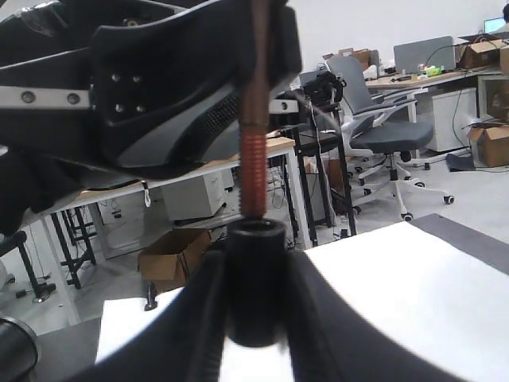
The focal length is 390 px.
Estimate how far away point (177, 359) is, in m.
0.065
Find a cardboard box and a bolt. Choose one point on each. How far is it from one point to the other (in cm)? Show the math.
Cardboard box: pixel (172, 259), depth ≈ 199.7 cm
Bolt: pixel (27, 95), depth ≈ 14.6 cm
Difference across the image ≈ 57.9 cm
Depth difference = 199.7 − 14.6 = 185.1 cm
Straight-line distance = √(difference across the image² + depth difference²) = √(57.9² + 185.1²) = 193.9 cm
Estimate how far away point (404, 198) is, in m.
2.766
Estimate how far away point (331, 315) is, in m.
0.082
